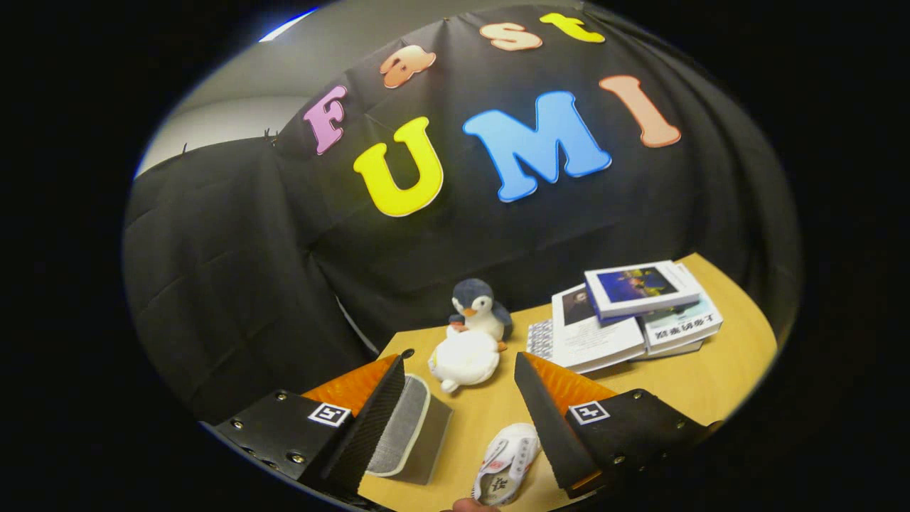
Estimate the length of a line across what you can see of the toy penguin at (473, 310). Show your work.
Real span ≈ 14.9 cm
Endpoints: (453, 304), (511, 321)
Span in the image = √((511 - 453)² + (321 - 304)²) = 60 px
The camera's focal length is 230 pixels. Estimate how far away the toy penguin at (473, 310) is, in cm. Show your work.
Depth = focal length × real span / span in the image = 230 × 14.9 / 60 = 57.1 cm
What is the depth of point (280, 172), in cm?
91.9
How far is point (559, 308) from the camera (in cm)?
50.9
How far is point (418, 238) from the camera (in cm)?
77.3
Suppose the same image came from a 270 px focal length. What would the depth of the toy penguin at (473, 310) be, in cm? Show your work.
Depth = focal length × real span / span in the image = 270 × 14.9 / 60 = 67.0 cm
